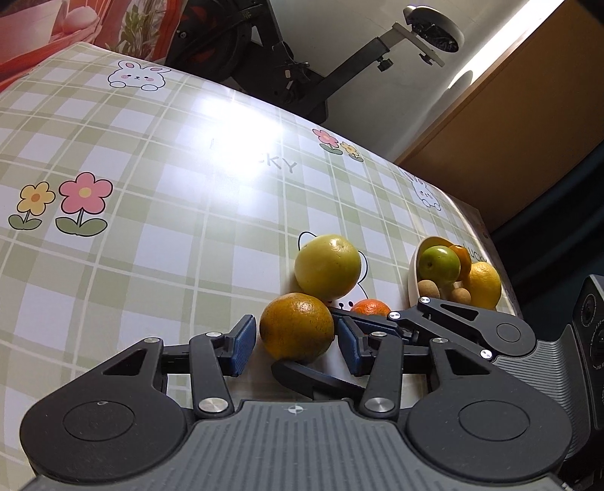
From this vantage point, how far off is point [173, 310]? Round it.
15 cm

Guess how far point [436, 113] is from the lens. Round it.
61 cm

whats closer to the camera point [416, 54] or point [456, 274]
point [456, 274]

Camera-to-point [253, 51] range? Round it.
80 cm

How far does point [536, 258] sit from point [245, 251]? Round it.
69 cm

depth of point [245, 251]
Round it.
19 cm

how far away is point [536, 258] from the camera in this shot
Round it.
50 cm

